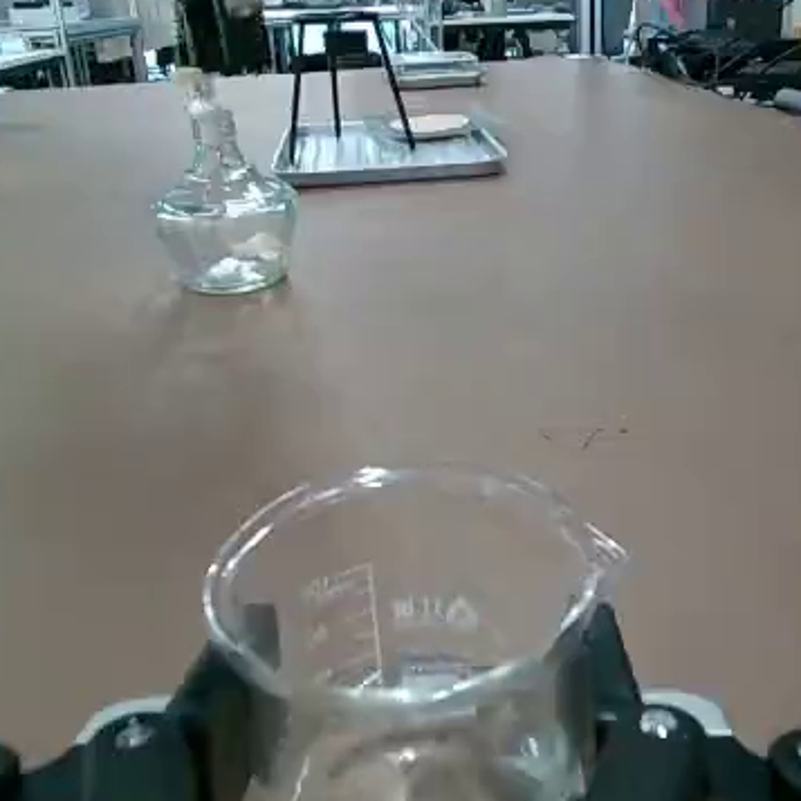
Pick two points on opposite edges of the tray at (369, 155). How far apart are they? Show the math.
Physical size ≈ 20.4 cm
Edge pixels: (276, 157), (500, 143)
Apparent size = √((500 - 276)² + (157 - 143)²) = 224 px
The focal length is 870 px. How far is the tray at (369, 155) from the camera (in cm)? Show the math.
Depth = focal length · physical size / apparent size = 870 · 20.4 / 224 = 79.2 cm
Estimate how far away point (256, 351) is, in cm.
39.3
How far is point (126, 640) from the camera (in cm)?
21.9
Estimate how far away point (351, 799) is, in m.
0.136
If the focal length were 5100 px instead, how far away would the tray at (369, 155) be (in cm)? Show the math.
Depth = focal length · physical size / apparent size = 5100 · 20.4 / 224 = 464.5 cm
